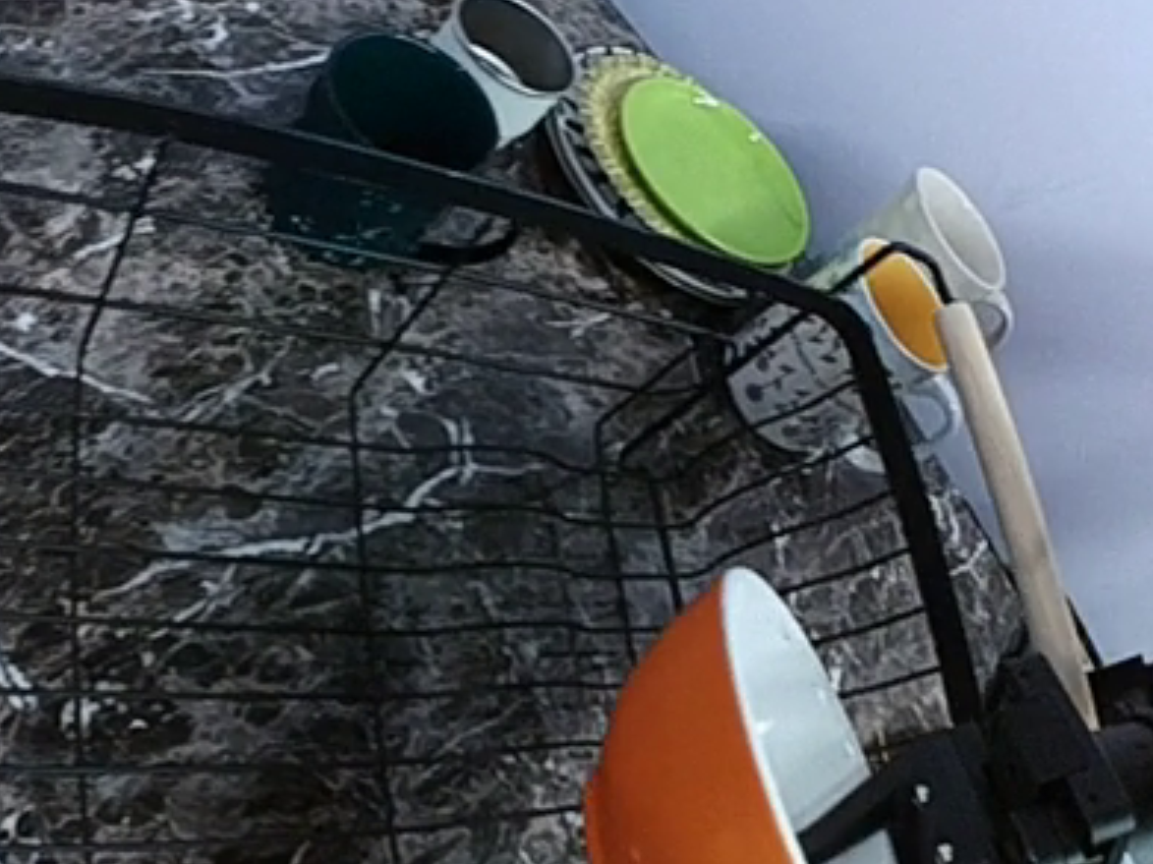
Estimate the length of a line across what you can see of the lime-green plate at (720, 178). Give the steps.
Physical size: about 15.0 cm
Opposite edges: (630, 89), (797, 256)
Size in pixels = sqrt((797 - 630)^2 + (256 - 89)^2) = 236 px
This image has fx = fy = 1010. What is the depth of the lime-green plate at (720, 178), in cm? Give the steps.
Depth = focal length * physical size / size in pixels = 1010 * 15.0 / 236 = 64.2 cm
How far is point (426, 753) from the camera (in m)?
0.40
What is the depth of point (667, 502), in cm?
53.5
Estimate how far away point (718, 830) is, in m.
0.19
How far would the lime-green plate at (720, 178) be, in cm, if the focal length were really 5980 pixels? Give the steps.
Depth = focal length * physical size / size in pixels = 5980 * 15.0 / 236 = 380.1 cm
